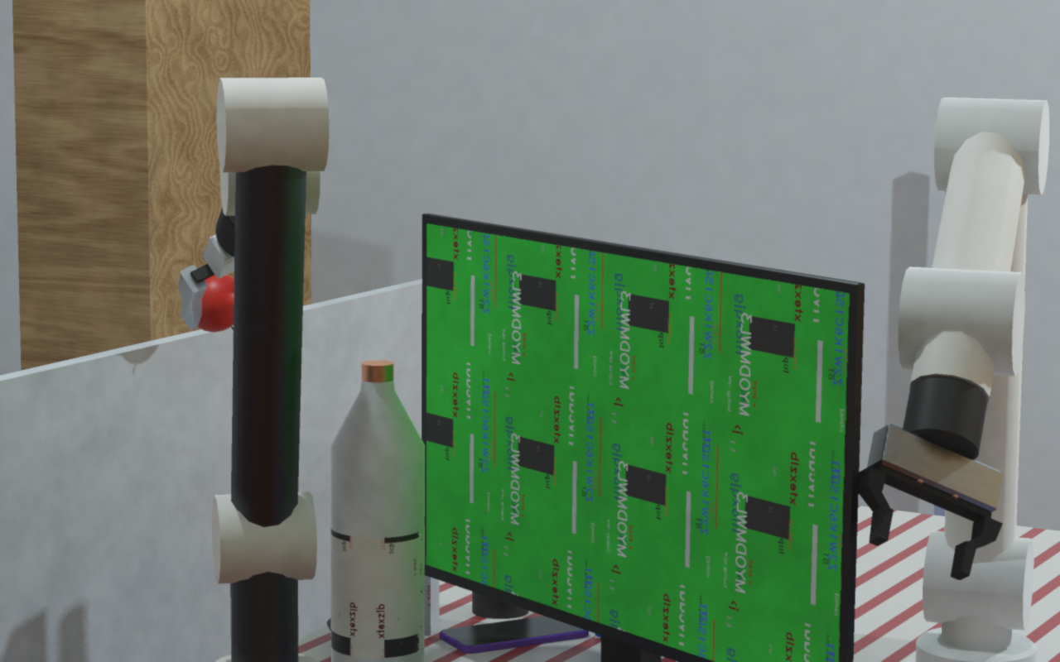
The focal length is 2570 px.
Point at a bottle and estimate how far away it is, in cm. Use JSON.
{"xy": [378, 527], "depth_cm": 236.5}
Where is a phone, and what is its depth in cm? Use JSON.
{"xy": [510, 634], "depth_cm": 258.2}
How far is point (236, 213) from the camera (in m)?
2.226
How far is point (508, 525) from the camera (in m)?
2.426
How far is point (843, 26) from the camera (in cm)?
473.3
